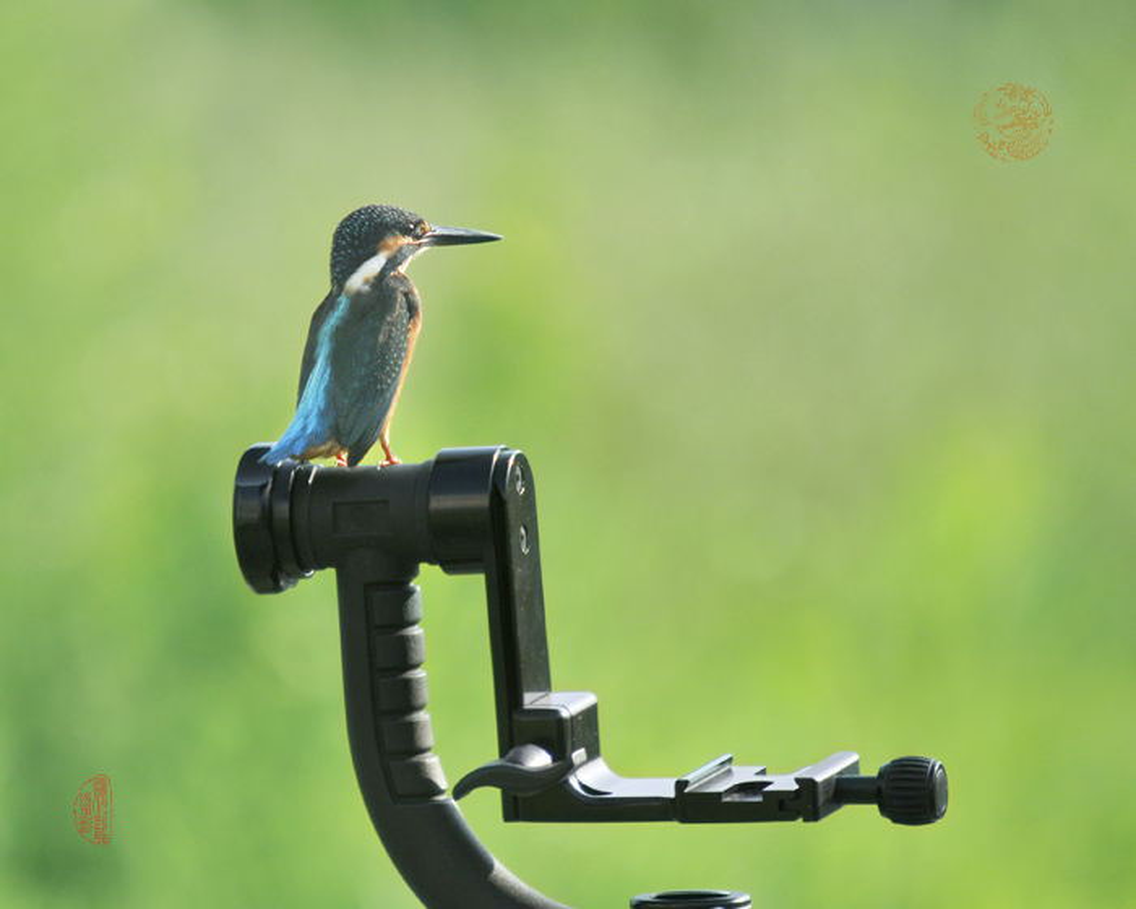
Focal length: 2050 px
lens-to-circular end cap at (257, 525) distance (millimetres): 888
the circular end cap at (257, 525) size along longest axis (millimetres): 63
